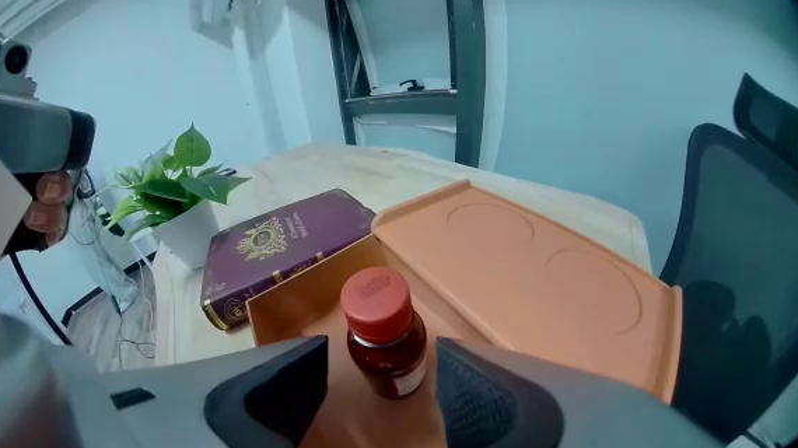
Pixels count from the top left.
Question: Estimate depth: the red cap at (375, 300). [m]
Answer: I'd estimate 0.085 meters.

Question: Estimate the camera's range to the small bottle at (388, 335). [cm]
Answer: Maybe 8.5 centimeters.

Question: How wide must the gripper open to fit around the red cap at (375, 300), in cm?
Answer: About 2.8 centimeters across.

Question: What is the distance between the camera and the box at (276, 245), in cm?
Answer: I'd estimate 23.8 centimeters.

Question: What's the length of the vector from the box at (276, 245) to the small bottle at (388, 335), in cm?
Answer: Just about 20.1 centimeters.

